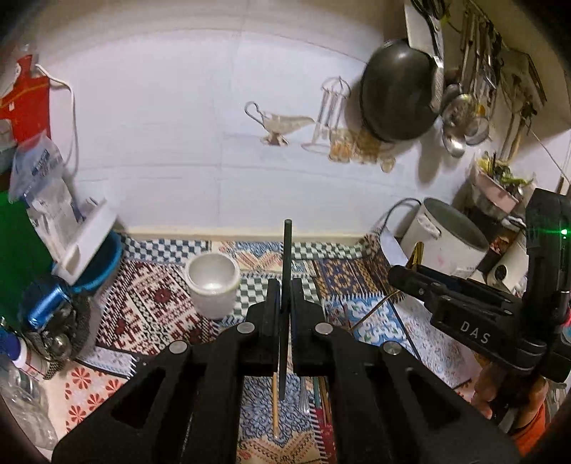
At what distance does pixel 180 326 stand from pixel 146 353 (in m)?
0.083

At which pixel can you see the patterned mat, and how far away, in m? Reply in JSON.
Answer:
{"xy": [157, 303], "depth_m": 0.346}

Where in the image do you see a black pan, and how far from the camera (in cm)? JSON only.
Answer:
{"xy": [396, 96], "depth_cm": 30.4}

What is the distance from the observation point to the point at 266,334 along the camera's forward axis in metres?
0.077

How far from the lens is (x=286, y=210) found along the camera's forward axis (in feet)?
1.644

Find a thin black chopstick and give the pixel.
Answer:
(286,250)

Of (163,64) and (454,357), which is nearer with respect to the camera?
(163,64)

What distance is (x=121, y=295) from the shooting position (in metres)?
0.331

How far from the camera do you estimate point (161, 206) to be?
1.373 feet

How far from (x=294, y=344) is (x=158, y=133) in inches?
16.17

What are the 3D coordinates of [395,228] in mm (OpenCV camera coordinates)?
(345, -5, 629)

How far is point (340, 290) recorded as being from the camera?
47.6 centimetres

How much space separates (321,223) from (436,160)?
0.391m

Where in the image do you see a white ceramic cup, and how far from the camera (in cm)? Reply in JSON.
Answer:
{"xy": [213, 282], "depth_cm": 36.9}

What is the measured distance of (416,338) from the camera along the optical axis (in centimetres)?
38.3

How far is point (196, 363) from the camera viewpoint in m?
0.062

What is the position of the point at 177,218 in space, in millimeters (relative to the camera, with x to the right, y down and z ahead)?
(-241, -26, 447)

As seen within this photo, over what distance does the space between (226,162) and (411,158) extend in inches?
17.74

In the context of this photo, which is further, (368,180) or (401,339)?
(368,180)

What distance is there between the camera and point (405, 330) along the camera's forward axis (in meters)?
0.402

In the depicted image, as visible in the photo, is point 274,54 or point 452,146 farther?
point 452,146

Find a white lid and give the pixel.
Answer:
(89, 250)

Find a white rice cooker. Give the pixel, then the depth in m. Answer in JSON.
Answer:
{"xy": [443, 239], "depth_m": 0.425}
